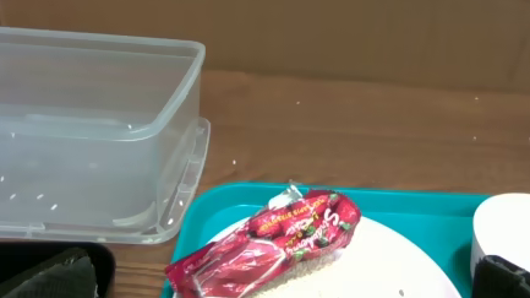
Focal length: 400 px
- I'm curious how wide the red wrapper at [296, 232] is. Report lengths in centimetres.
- approximately 4.3 centimetres
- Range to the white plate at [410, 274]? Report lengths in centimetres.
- approximately 28.5 centimetres
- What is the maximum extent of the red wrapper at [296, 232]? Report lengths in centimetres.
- approximately 13.3 centimetres
